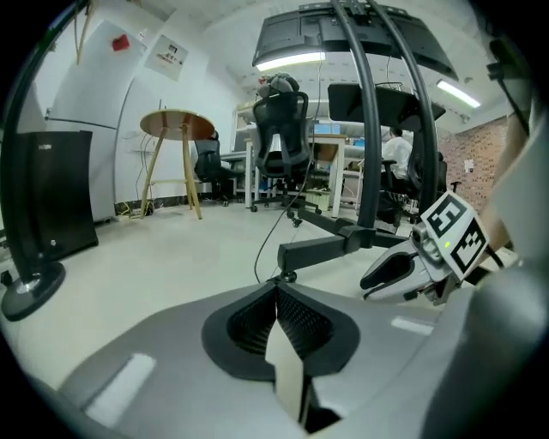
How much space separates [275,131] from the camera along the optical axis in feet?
3.04

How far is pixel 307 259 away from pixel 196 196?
0.86 metres

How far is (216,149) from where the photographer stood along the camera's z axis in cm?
176.1

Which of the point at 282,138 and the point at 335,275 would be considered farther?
the point at 282,138

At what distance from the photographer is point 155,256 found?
342 millimetres

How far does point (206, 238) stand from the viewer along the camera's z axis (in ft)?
1.75

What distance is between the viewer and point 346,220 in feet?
1.26

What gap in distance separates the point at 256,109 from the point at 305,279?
4.364ft

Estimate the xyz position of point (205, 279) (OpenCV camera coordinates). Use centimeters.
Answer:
(-17.3, 14.9, 29.0)

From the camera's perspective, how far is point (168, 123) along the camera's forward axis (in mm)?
620

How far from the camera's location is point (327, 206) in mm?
1508

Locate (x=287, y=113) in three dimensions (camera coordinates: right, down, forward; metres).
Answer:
(0.116, -0.876, 0.876)

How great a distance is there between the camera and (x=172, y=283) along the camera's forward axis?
0.25m

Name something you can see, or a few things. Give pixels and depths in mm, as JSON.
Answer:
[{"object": "round wooden table", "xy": [175, 124], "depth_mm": 653}]

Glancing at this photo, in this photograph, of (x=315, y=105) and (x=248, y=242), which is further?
(x=315, y=105)

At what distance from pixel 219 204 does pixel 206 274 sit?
1.43 meters

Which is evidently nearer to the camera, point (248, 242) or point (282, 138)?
point (248, 242)

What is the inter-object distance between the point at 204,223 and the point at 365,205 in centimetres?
82.0
